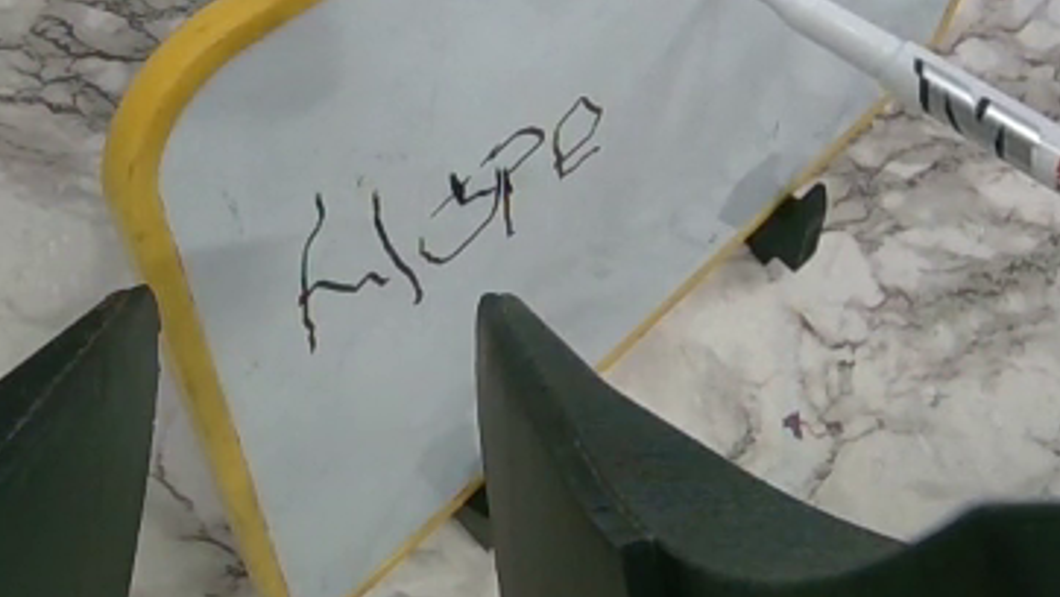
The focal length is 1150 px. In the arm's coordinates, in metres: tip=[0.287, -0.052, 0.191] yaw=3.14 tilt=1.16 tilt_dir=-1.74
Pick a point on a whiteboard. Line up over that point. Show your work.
Whiteboard: pixel (510, 86)
Spot straight below the gripper: (244, 348)
Offset right in the picture ≈ 0.043 m
Offset up in the picture ≈ 0.045 m
Picture right, in the arm's axes = (cos(yaw), sin(yaw)) = (cos(3.14), sin(3.14)) = (-1.000, 0.002)
Picture up, in the arm's axes = (-sin(yaw), cos(yaw)) = (-0.002, -1.000)
Move = offset right × picture right + offset up × picture up = 0.043 × (-1.000, 0.002) + 0.045 × (-0.002, -1.000) = (-0.043, -0.045) m
Goal = tip + move = (0.287, -0.052) + (-0.043, -0.045) = (0.244, -0.097) m
Distance to move = √((-0.043)² + (-0.045)²) = 0.062 m
Lined up already (within 0.02 m)? 0.062 ≥ 0.02, so no
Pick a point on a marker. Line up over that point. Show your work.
Marker: pixel (915, 74)
Spot straight below the gripper: (244, 348)
Offset right in the picture ≈ 0.117 m
Offset up in the picture ≈ 0.051 m
Picture right, in the arm's axes = (cos(yaw), sin(yaw)) = (cos(3.14), sin(3.14)) = (-1.000, 0.002)
Picture up, in the arm's axes = (-sin(yaw), cos(yaw)) = (-0.002, -1.000)
Move = offset right × picture right + offset up × picture up = 0.117 × (-1.000, 0.002) + 0.051 × (-0.002, -1.000) = (-0.117, -0.051) m
Goal = tip + move = (0.287, -0.052) + (-0.117, -0.051) = (0.170, -0.103) m
Distance to move = √((-0.117)² + (-0.051)²) = 0.128 m
Lined up already (within 0.02 m)? 0.128 ≥ 0.02, so no
